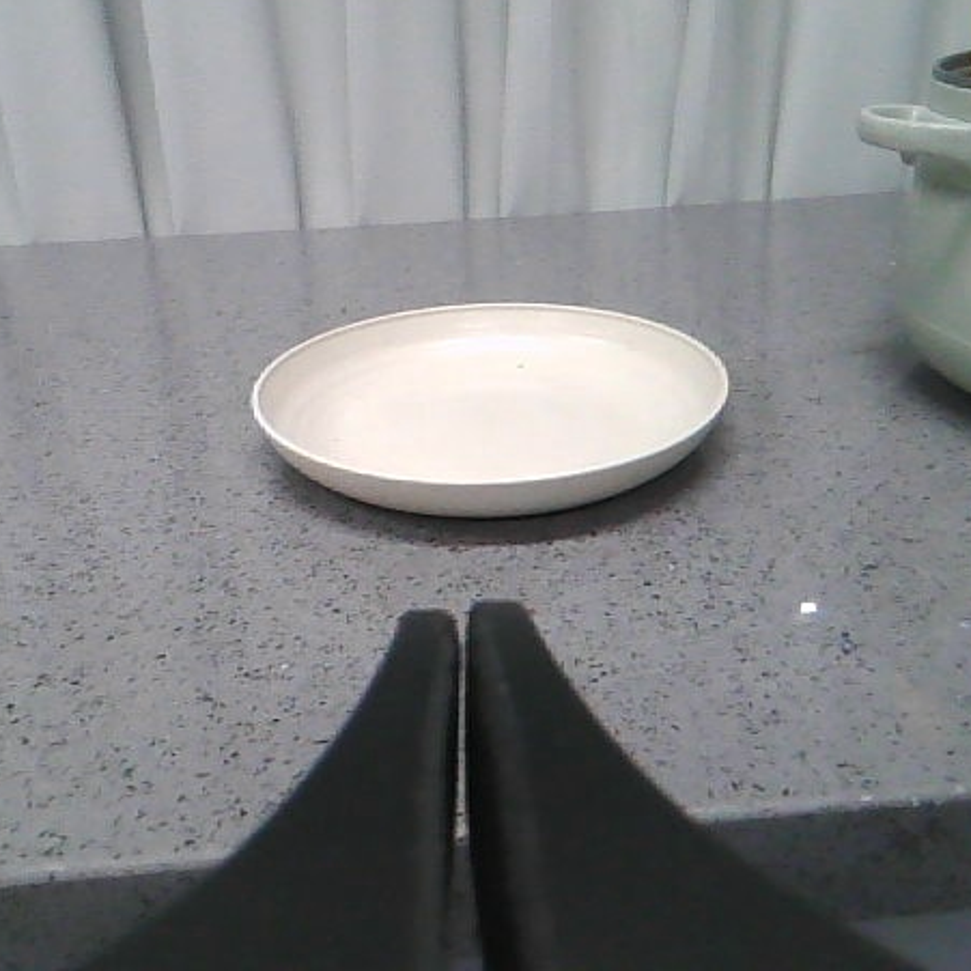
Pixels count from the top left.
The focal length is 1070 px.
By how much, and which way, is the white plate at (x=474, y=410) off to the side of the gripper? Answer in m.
0.014 m right
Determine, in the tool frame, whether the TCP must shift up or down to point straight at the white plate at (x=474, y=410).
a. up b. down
b.
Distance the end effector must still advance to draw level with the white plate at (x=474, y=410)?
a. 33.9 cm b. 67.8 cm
a.
